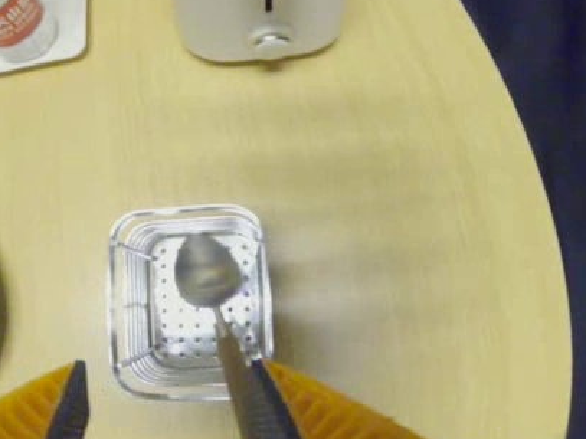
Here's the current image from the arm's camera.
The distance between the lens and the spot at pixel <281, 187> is 32.0 centimetres.
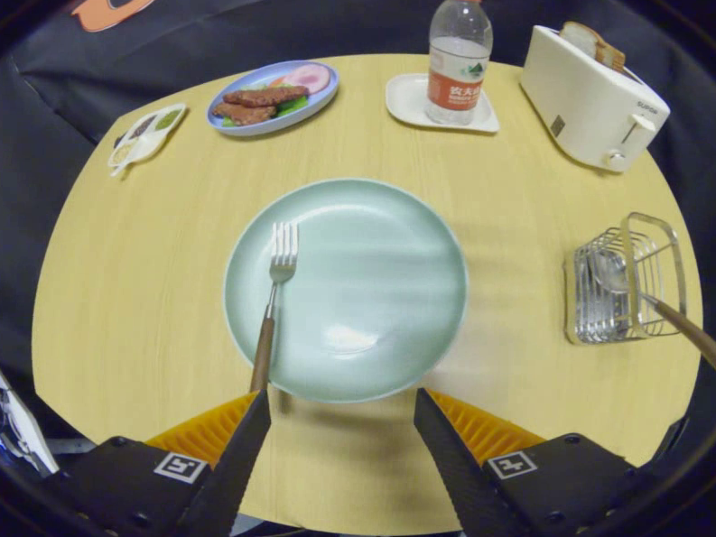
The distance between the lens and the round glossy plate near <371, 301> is 24.6 centimetres.
